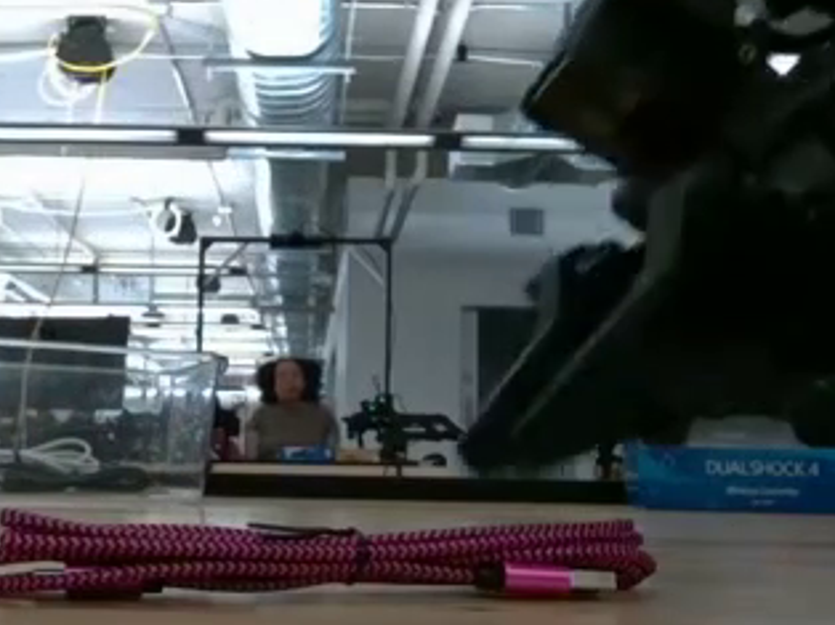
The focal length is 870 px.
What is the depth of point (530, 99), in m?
0.28
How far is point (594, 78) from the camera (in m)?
0.24
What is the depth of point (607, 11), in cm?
23.5
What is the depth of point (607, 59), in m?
0.23
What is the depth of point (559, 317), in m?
0.28
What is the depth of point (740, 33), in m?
0.22
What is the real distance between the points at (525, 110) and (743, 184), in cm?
9.8
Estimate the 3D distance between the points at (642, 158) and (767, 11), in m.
0.06
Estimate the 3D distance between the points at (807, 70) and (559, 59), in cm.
9.5
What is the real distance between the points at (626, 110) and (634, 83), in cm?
1.3
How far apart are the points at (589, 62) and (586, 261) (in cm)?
7.2
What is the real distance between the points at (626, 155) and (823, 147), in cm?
7.8
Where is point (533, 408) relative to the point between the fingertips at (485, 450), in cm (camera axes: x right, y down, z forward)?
0.5, -1.3, -3.0
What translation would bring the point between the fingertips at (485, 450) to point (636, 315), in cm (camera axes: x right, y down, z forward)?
2.8, -3.5, -3.5
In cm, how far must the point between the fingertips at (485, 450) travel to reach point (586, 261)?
8.9
